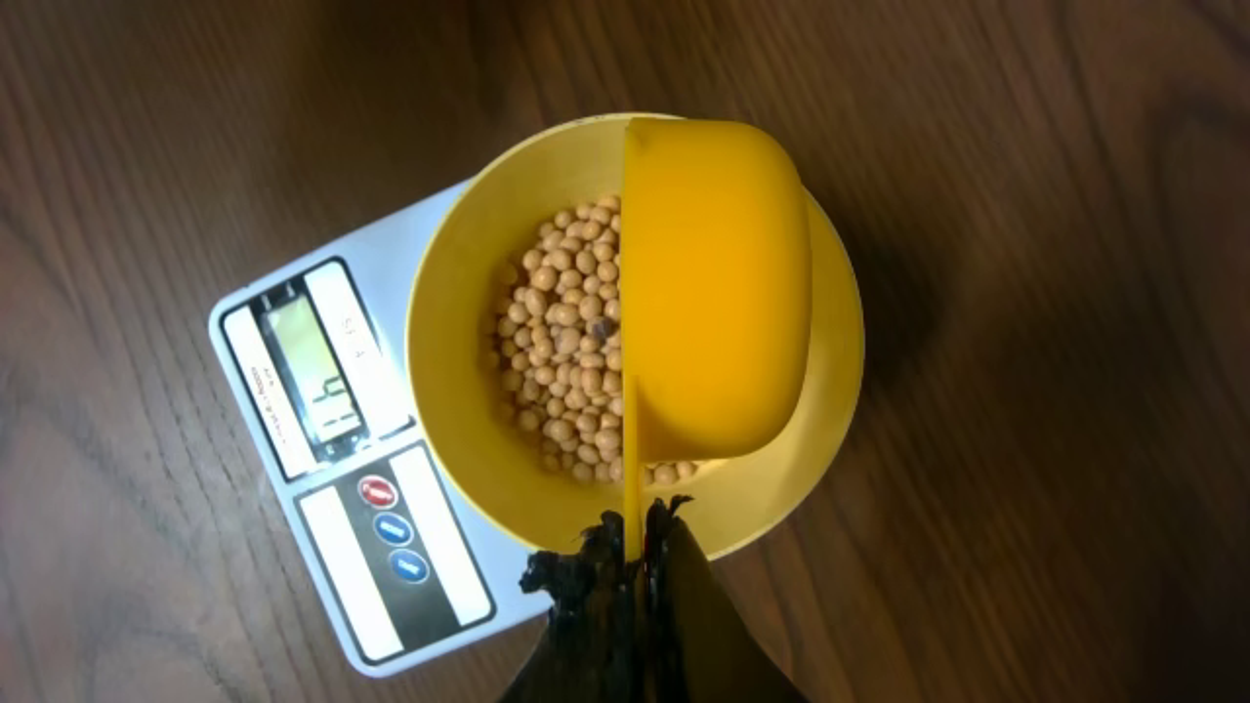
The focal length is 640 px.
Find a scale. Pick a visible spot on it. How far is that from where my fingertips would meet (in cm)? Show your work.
Where the fingertips would meet: pixel (617, 581), depth ~ 9.5 cm
Scale: pixel (415, 567), depth ~ 22.5 cm
Ahead = object depth - fingertip depth = 22.5 - 9.5 = 13.0 cm
Right of the fingertips ~ -7.2 cm
Down from the fingertips ~ 4.3 cm
Distance = sqrt(ahead**2 + right**2 + down**2) = sqrt(13.0**2 + (-7.2)**2 + 4.3**2) = 15.5 cm
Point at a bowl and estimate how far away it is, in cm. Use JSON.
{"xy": [557, 168], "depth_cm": 17.6}
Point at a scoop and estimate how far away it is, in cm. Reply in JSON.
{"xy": [713, 215], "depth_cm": 9.8}
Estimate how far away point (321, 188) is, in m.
0.249
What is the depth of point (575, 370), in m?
0.192
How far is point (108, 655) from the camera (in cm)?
24.3
